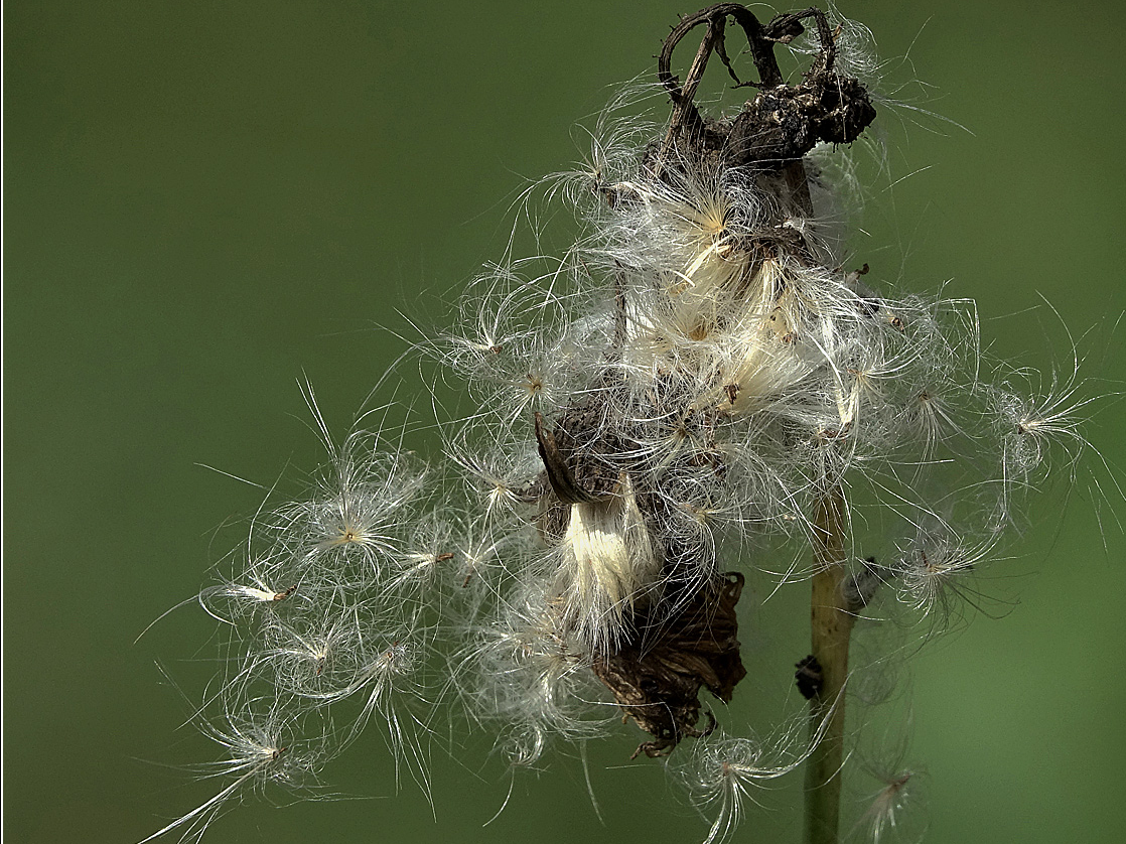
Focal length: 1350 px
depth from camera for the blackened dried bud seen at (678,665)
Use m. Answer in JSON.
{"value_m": 0.10}

